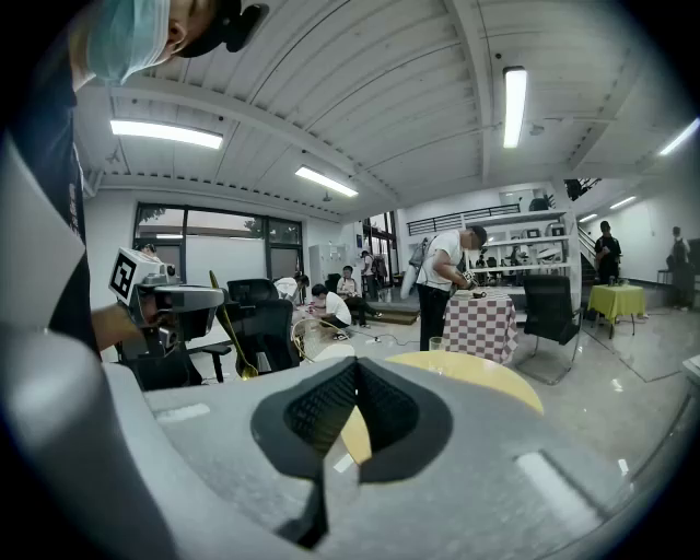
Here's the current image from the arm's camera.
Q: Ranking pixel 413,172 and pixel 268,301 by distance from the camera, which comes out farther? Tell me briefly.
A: Ranking pixel 413,172 and pixel 268,301 by depth, the farther comes out as pixel 413,172.
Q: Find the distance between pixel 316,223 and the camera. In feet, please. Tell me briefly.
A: The depth of pixel 316,223 is 14.6 feet.
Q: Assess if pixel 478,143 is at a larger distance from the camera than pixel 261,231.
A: No.
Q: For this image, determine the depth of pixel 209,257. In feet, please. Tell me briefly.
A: The depth of pixel 209,257 is 9.0 feet.
